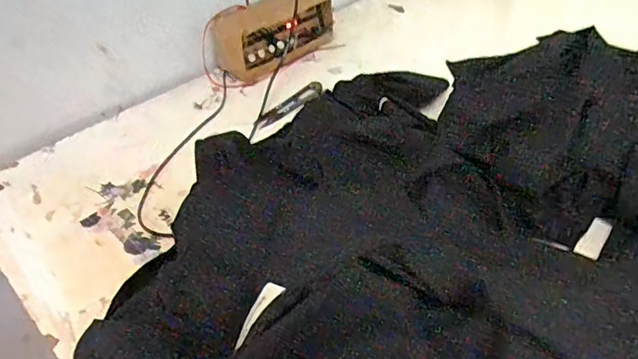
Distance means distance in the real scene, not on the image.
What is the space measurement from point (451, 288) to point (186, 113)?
412mm

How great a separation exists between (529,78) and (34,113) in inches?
24.27

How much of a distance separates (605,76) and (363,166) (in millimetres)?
322

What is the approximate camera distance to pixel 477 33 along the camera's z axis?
0.811 metres

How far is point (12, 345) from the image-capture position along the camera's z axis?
0.758 metres

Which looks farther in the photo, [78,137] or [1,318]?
[1,318]

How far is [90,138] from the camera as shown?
65.2cm

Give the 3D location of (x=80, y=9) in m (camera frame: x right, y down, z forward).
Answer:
(-0.279, -0.199, 0.611)

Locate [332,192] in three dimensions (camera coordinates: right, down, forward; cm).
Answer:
(1.2, 1.2, 45.7)

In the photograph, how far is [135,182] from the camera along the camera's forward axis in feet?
1.939

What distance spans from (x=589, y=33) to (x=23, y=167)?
2.398ft

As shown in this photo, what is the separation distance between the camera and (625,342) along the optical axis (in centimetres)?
41.4

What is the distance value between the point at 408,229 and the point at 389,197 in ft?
0.109

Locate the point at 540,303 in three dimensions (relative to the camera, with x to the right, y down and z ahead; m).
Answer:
(0.188, 0.105, 0.435)

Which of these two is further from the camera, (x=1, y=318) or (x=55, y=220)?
(x=1, y=318)

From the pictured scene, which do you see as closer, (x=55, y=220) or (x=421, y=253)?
(x=421, y=253)

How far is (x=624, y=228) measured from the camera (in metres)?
0.463

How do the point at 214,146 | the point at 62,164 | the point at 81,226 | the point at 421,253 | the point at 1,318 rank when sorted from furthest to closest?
the point at 1,318
the point at 62,164
the point at 81,226
the point at 214,146
the point at 421,253

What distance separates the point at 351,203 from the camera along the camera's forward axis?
0.457 m

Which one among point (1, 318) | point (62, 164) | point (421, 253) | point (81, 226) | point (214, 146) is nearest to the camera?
point (421, 253)

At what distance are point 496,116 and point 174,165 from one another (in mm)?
368

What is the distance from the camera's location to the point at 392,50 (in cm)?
77.0

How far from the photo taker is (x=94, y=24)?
0.642 metres
